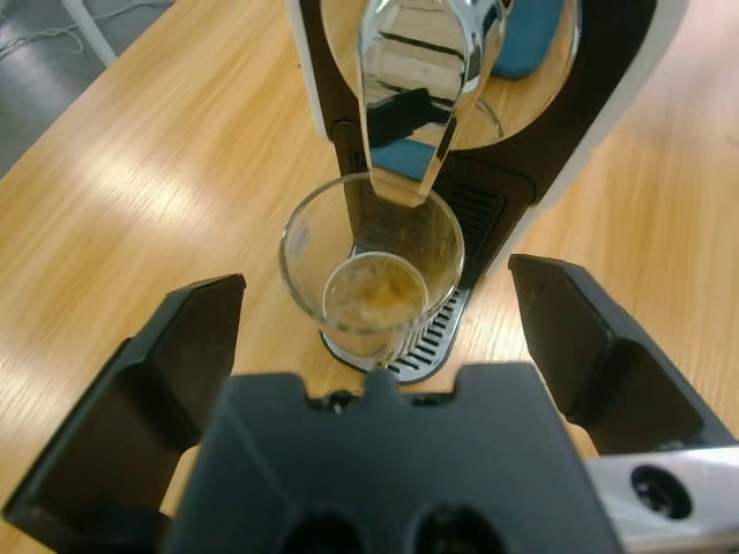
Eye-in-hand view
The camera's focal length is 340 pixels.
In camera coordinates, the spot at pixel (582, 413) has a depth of 9 centimeters.
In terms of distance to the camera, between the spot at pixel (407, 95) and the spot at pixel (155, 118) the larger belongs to the spot at pixel (155, 118).
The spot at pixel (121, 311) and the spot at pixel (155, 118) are 19 centimeters apart.
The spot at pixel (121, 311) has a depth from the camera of 24 centimeters.
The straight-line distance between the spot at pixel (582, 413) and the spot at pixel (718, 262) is 26 centimeters.
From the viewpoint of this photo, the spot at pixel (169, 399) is 8 centimeters away.
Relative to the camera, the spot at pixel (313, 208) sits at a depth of 15 centimeters.
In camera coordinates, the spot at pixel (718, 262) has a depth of 25 centimeters.
